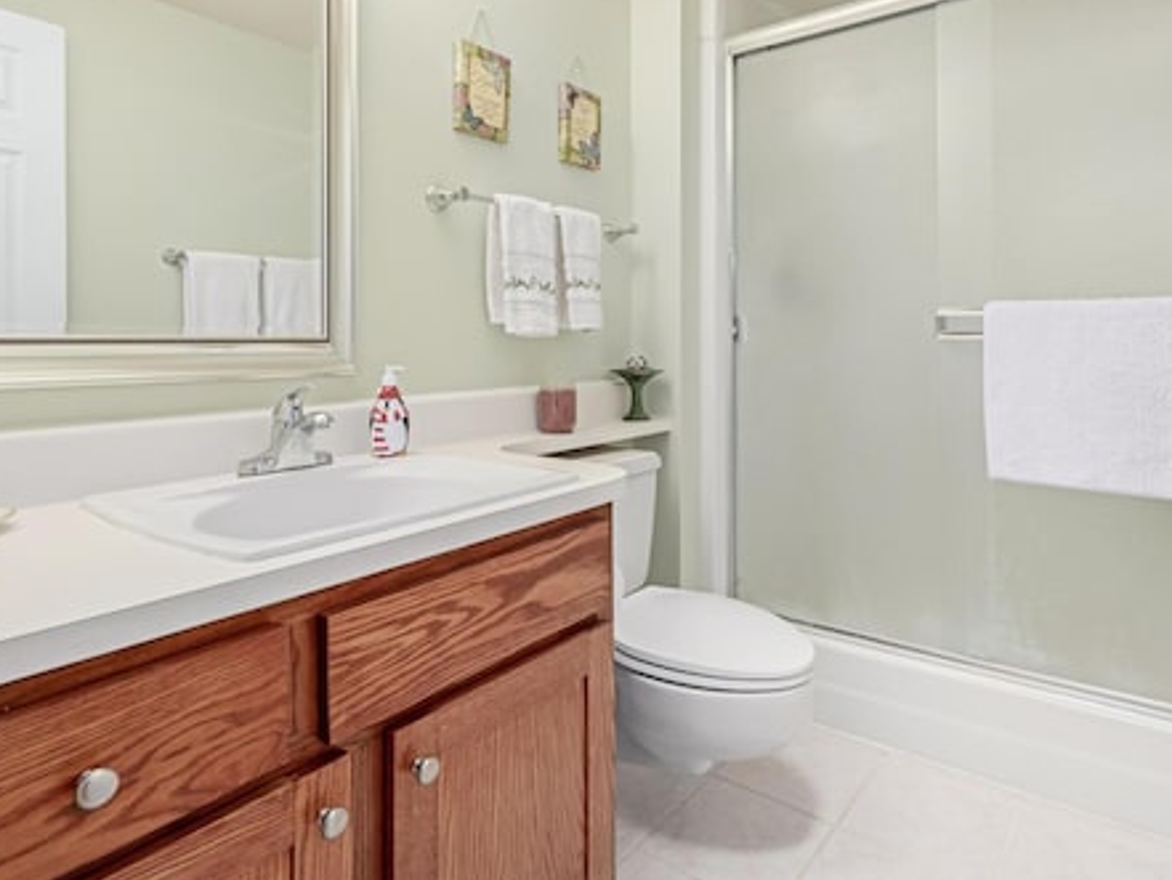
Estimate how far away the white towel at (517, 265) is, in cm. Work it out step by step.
Opposite edges: (519, 195), (524, 337)
True size: about 32.4 cm
Size in the image = sqrt((524 - 519)^2 + (337 - 195)^2) = 142 px
Focal length: about 700 px
Distance from the camera = focal length * true size / size in the image = 700 * 32.4 / 142 = 159.7 cm
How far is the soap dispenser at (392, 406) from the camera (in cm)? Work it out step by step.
Opposite edges: (390, 366), (389, 457)
True size: about 16.9 cm
Size in the image = sqrt((390 - 389)^2 + (457 - 366)^2) = 91 px
Distance from the camera = focal length * true size / size in the image = 700 * 16.9 / 91 = 130.0 cm
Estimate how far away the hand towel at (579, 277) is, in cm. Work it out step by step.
Opposite edges: (578, 208), (586, 332)
True size: about 30.6 cm
Size in the image = sqrt((586 - 578)^2 + (332 - 208)^2) = 124 px
Distance from the camera = focal length * true size / size in the image = 700 * 30.6 / 124 = 172.7 cm
